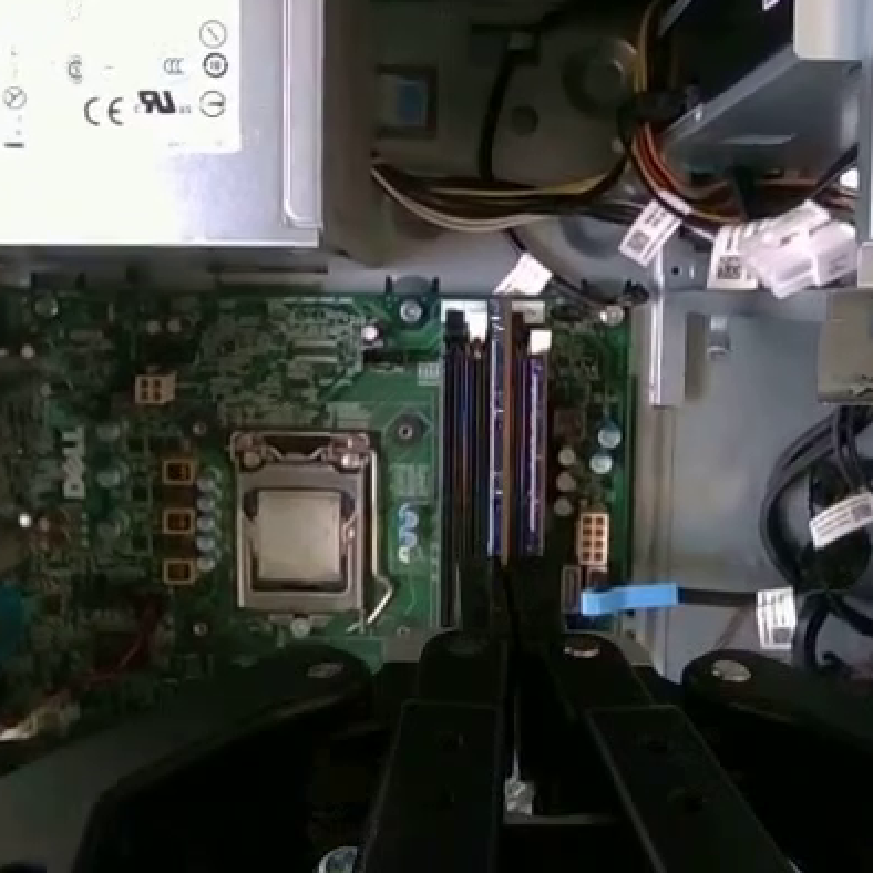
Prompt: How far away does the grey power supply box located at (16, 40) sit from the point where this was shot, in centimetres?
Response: About 17.1 centimetres

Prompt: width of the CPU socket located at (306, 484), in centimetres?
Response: About 4.9 centimetres

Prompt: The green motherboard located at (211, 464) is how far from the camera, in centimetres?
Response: About 32.0 centimetres

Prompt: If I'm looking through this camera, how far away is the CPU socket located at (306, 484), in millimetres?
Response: About 316 millimetres

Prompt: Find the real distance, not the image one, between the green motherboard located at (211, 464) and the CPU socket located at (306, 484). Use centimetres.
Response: About 3.6 centimetres

